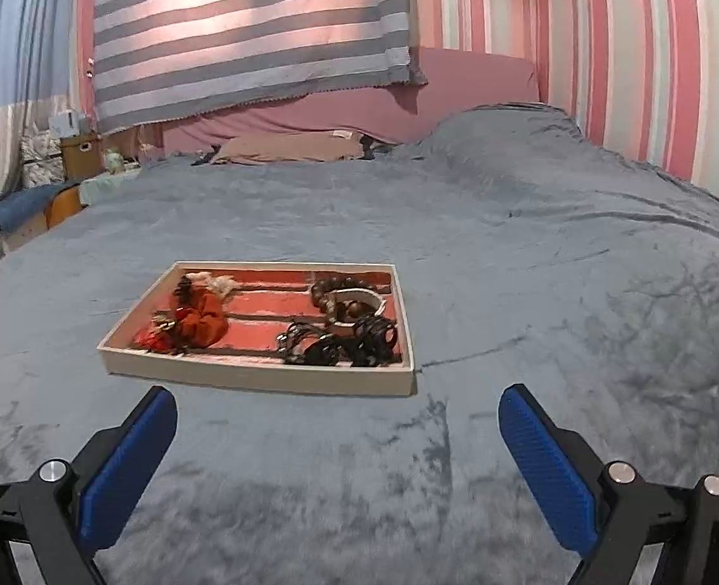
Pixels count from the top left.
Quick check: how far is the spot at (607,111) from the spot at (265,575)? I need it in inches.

Going straight from the spot at (607,111) to the spot at (265,575) covers 69.1 inches.

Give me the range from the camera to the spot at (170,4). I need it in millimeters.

The camera is separated from the spot at (170,4) by 1433 millimeters.

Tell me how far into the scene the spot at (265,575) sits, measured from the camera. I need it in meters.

The spot at (265,575) lies at roughly 0.203 meters from the camera.

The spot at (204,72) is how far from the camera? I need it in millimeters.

From where the picture was taken, the spot at (204,72) is about 1623 millimeters away.

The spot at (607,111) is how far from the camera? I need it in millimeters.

In camera coordinates, the spot at (607,111) has a depth of 1245 millimeters.

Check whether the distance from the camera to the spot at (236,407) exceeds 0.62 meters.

No.

